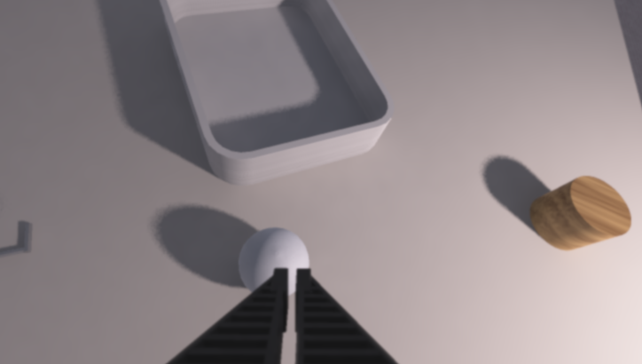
What's the distance from my viewpoint to the surface at (316, 251)?
[A] 8.9 inches [B] 6.3 inches
A
How far is the cylinder at pixel (580, 214) from where the picture was taken?
[A] 19.2 inches [B] 9.5 inches [C] 39.0 inches [D] 4.7 inches
B
which is nearer, the ball at pixel (271, 256) or the surface at (524, 104)
[A] the surface at (524, 104) [B] the ball at pixel (271, 256)
B
Distance from the cylinder at pixel (580, 214) to the ball at pixel (271, 256)?
[A] 3.0 inches [B] 5.2 inches [C] 8.9 inches
C
From this vantage point, how far off is the surface at (317, 185)?
[A] 9.9 inches [B] 19.5 inches
A
Need depth of the tray at pixel (271, 73) from the camera.
[A] 20.8 inches [B] 37.6 inches [C] 6.3 inches [D] 11.5 inches
D
